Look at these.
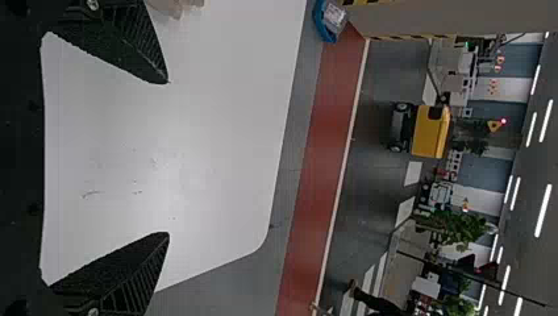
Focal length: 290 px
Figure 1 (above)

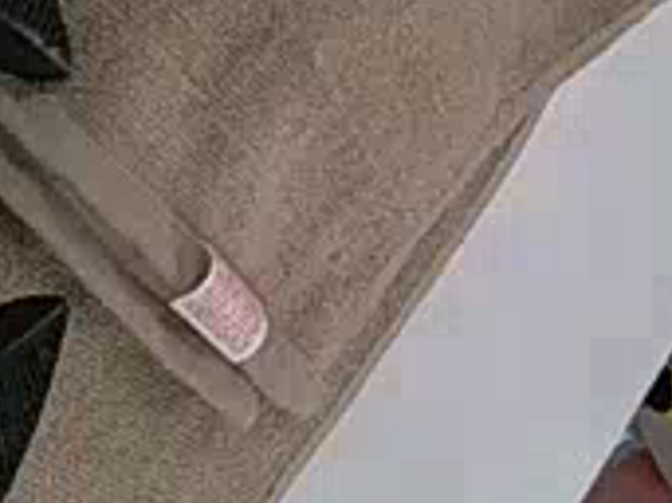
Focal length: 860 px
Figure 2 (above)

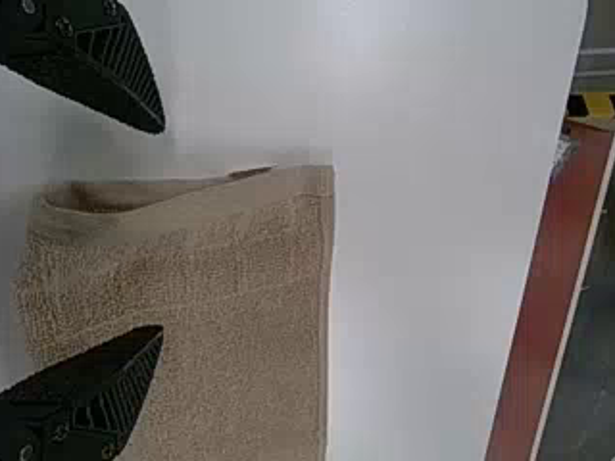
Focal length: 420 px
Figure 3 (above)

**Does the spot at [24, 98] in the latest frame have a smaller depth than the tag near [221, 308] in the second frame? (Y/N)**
Y

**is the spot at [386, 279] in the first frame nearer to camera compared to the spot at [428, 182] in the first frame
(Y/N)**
Y

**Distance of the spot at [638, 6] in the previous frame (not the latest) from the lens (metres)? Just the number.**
0.30

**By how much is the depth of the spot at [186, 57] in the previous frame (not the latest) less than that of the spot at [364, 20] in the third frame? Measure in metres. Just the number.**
0.05

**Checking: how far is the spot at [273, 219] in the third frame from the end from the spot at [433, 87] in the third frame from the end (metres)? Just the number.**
6.02

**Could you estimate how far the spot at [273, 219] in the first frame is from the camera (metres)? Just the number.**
2.05

